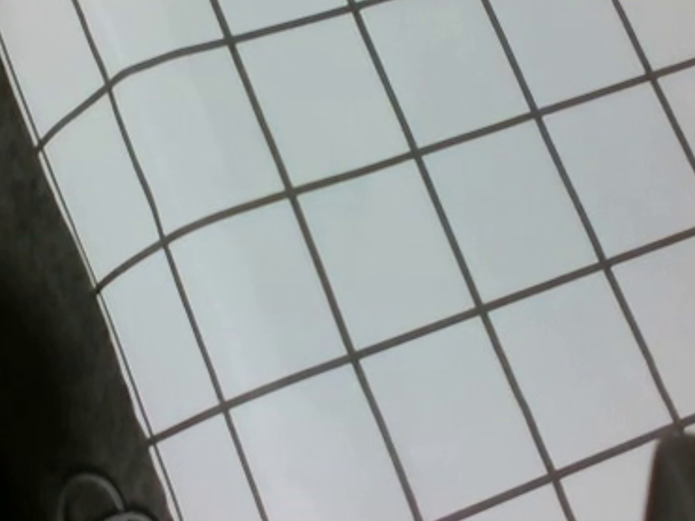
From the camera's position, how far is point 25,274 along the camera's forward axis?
2.632 ft

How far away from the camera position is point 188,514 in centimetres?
31.0

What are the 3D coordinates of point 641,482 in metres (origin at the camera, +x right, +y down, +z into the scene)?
(0.083, 0.063, 0.334)

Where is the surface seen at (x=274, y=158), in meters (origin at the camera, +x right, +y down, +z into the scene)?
(-0.021, -0.030, 0.328)

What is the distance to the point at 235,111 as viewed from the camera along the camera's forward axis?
1.072 ft

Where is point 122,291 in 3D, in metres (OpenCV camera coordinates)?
(-0.063, 0.009, 0.317)

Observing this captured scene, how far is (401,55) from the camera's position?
0.343 metres

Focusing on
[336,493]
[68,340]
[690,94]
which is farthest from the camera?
[68,340]

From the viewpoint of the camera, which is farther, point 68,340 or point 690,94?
point 68,340

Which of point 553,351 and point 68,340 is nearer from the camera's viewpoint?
point 553,351

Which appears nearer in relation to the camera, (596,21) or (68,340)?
(596,21)

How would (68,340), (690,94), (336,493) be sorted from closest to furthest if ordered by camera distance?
(336,493), (690,94), (68,340)

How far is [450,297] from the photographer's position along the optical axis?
0.332 metres

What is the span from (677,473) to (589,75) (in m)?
0.264

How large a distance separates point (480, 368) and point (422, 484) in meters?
0.037

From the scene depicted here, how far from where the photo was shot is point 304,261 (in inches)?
12.73

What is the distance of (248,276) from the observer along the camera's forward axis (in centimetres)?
31.9

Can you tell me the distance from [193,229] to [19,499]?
0.518 meters

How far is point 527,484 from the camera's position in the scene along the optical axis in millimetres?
327

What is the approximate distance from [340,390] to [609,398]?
8.0cm

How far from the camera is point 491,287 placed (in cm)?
33.5

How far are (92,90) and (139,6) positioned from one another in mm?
29

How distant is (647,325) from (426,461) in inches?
3.13
